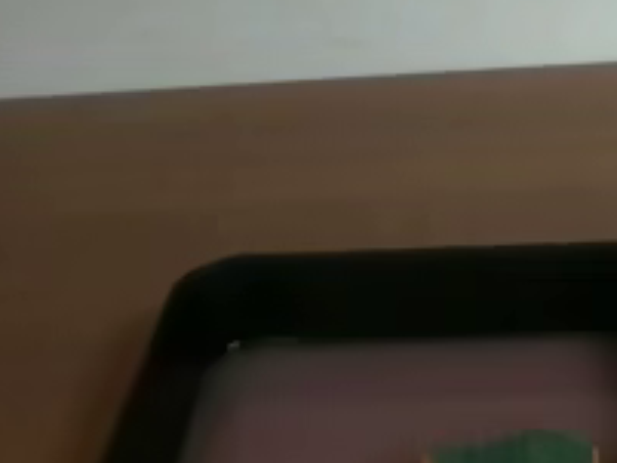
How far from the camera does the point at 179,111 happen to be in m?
0.613

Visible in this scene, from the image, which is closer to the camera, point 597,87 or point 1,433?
point 1,433

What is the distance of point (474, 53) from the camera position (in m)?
0.615

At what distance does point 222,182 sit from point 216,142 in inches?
1.90

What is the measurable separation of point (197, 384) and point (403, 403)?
77 mm

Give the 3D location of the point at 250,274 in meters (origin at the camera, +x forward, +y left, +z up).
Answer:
(0.383, 0.020, -0.016)

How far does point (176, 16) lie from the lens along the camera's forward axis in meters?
0.623

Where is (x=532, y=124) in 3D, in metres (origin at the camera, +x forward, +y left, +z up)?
(0.543, -0.125, 0.060)

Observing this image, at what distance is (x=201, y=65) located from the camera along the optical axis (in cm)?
63.7

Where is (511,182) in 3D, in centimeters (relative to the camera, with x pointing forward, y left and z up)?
(49.2, -10.2, 2.5)

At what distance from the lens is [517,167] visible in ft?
1.652

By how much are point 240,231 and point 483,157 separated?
13.4 centimetres

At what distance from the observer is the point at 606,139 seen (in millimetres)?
519

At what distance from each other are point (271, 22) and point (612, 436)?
37.2 centimetres

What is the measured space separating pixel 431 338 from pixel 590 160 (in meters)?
0.169

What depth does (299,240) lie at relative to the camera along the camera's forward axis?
47.1cm

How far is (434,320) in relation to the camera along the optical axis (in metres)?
0.383

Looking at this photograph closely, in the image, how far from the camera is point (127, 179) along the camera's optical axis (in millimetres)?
544

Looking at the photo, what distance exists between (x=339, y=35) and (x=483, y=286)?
288mm
